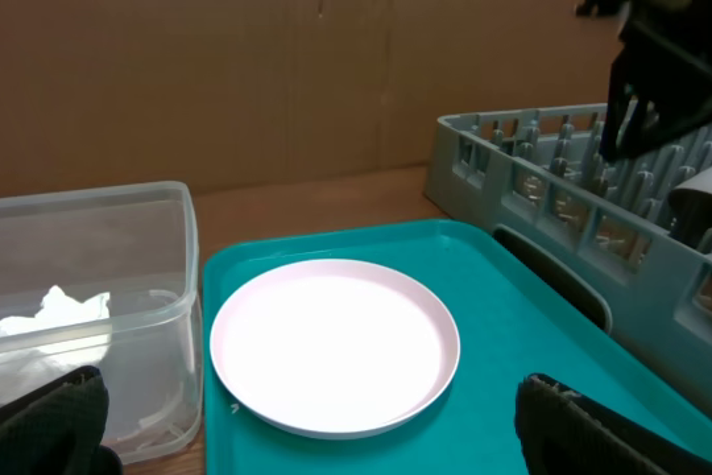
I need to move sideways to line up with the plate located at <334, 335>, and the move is 1.7 cm right.
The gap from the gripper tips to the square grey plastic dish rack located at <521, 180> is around 40.2 cm.
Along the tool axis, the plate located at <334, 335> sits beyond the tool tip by 20.4 cm.
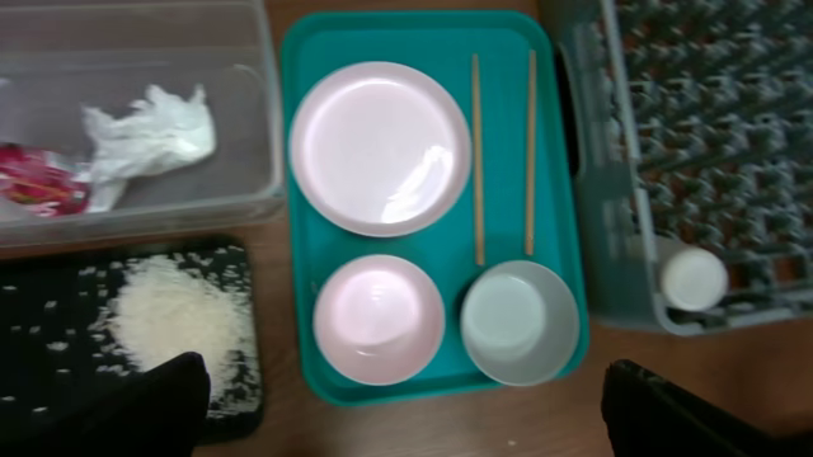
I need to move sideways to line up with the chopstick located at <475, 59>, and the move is 7.7 cm right.
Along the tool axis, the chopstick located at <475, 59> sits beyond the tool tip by 43.9 cm.
